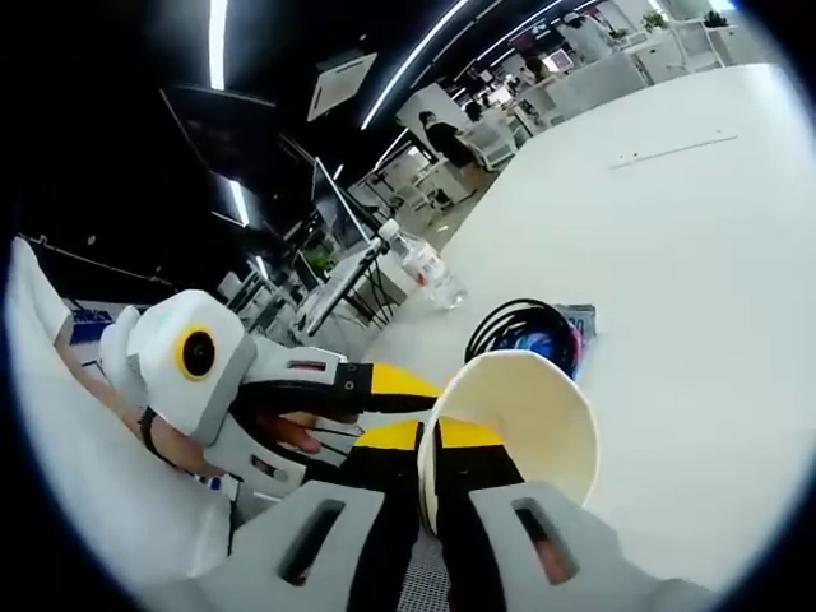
Is the bottle at (421,260) narrow enough for a 2 cm grip? Reply YES or NO. -> NO.
quick depth q: does the paper cup at (511,392) need to go farther from the cam or closer to the cam to get to the bottle at (421,260)? -> farther
With respect to the picture, does the paper cup at (511,392) head down or up to reach the bottle at (421,260)? -> up
